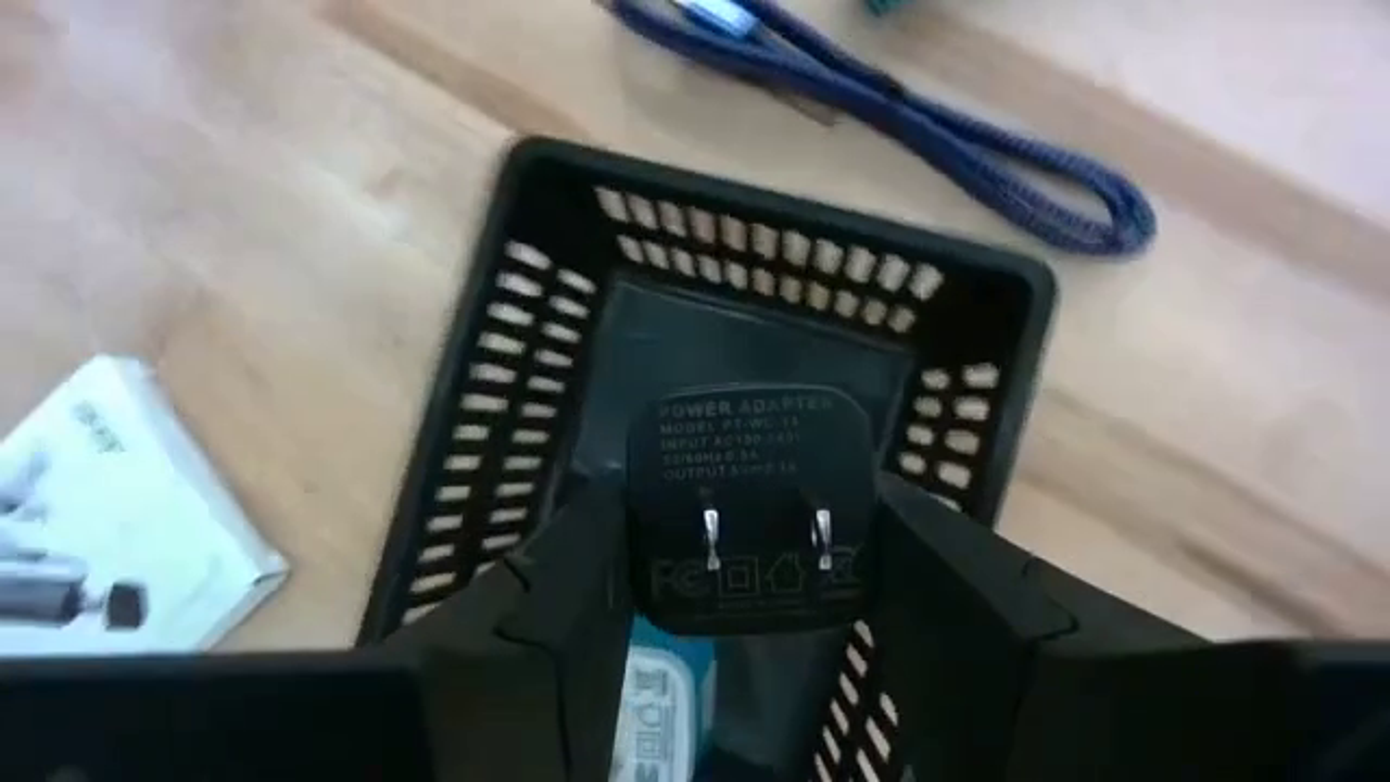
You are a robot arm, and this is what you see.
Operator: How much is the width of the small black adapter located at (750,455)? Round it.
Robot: roughly 3 centimetres
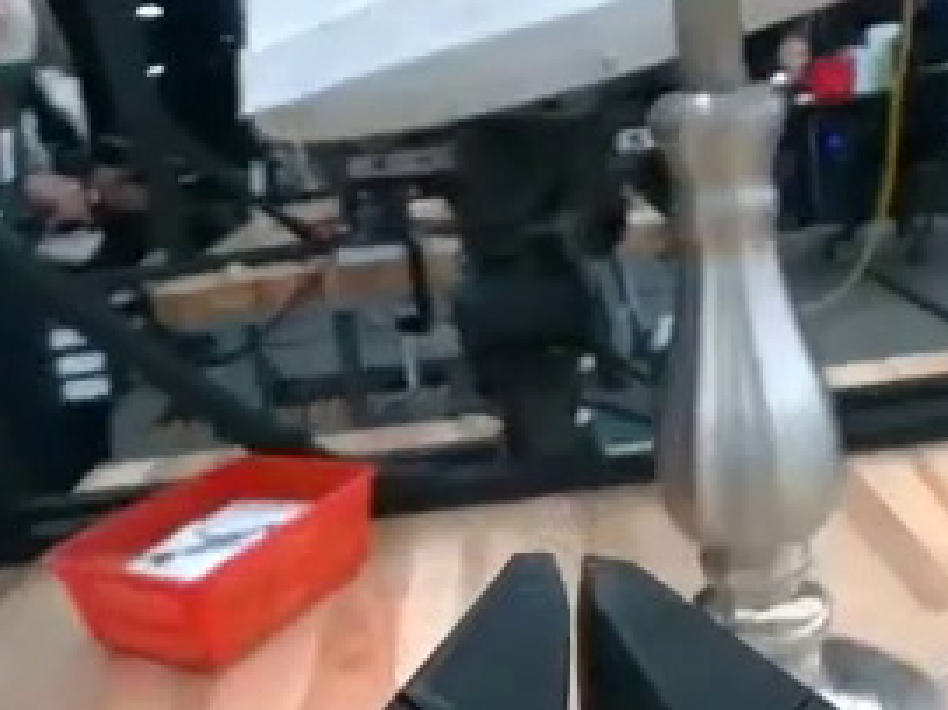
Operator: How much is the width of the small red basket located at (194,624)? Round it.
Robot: roughly 16 centimetres
